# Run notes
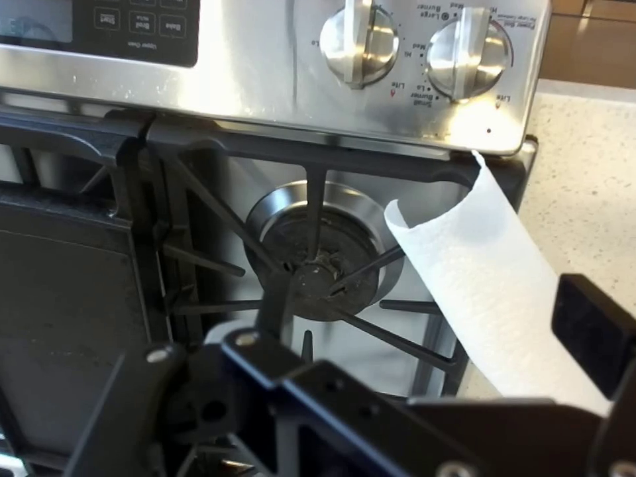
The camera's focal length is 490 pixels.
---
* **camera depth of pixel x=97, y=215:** 380 millimetres
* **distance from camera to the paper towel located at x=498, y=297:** 325 millimetres
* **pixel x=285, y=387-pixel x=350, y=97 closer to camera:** pixel x=285, y=387
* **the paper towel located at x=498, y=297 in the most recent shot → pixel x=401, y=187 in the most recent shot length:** 130 millimetres
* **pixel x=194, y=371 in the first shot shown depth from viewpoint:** 111 millimetres
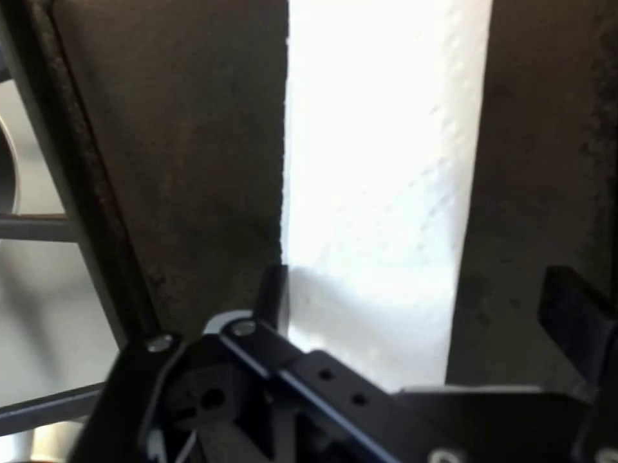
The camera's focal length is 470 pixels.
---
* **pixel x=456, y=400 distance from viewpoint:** 93 millimetres
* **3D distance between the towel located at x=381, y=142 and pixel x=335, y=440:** 99 millimetres
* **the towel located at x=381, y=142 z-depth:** 153 millimetres
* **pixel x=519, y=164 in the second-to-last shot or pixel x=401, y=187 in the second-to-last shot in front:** pixel x=519, y=164 in the second-to-last shot
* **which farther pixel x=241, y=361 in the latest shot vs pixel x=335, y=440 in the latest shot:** pixel x=241, y=361 in the latest shot
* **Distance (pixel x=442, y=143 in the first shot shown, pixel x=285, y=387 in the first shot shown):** 273 millimetres
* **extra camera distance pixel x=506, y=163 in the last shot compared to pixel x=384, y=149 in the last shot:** 27 millimetres
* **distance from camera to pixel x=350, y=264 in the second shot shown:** 162 millimetres
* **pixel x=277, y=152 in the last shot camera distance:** 167 millimetres
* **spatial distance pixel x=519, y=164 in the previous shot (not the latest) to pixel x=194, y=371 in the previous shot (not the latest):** 295 millimetres
